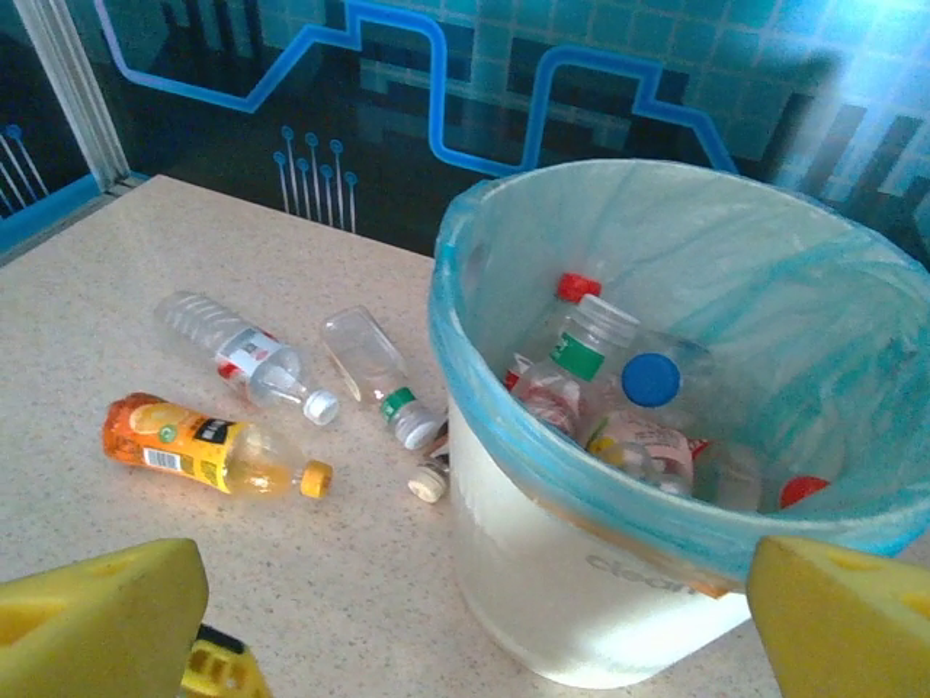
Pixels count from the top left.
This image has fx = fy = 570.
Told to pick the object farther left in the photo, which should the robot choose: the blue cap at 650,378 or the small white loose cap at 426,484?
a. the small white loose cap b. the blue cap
a.

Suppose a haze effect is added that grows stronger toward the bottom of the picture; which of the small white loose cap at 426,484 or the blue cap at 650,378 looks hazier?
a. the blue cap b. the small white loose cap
b.

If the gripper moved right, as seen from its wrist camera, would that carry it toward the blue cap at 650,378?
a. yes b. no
a.

